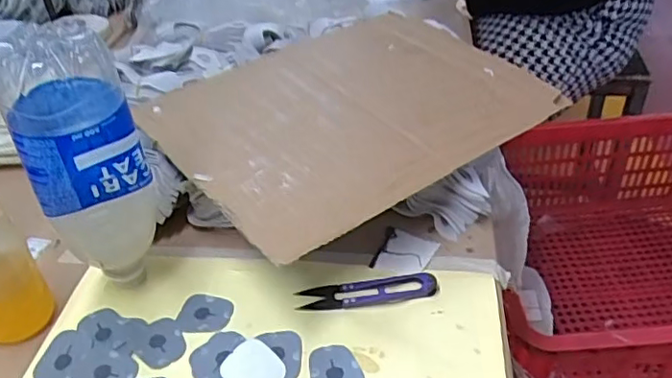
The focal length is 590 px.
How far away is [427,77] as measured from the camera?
1.806ft

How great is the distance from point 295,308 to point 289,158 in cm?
11.4

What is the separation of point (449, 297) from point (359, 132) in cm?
15.5

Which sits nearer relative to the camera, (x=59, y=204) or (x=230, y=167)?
(x=59, y=204)

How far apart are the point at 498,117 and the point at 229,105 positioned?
23.2 cm

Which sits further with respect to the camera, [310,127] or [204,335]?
[310,127]

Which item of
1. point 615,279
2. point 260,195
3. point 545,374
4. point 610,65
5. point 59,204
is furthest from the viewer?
point 610,65

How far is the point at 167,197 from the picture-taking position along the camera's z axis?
1.569 feet

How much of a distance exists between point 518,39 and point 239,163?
0.734 m

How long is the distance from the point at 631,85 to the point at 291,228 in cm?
100.4

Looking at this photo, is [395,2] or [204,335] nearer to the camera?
[204,335]

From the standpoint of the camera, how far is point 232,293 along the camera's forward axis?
0.439 metres

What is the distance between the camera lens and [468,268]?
450 mm

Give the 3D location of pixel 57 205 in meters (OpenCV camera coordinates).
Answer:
(-0.176, 0.011, 0.372)

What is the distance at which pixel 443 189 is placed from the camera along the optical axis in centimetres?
48.3

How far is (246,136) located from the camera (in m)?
0.476

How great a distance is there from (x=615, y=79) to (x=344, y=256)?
89.9cm

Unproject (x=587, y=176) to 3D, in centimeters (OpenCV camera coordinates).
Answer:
(43.0, -2.2, 100.7)

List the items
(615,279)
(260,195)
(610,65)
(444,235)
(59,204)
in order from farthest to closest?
1. (610,65)
2. (615,279)
3. (444,235)
4. (260,195)
5. (59,204)

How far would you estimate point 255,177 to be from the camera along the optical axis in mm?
440

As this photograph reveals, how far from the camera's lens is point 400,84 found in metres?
0.537

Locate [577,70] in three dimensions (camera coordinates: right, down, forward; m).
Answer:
(0.426, -0.209, 1.037)

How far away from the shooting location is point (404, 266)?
450 mm
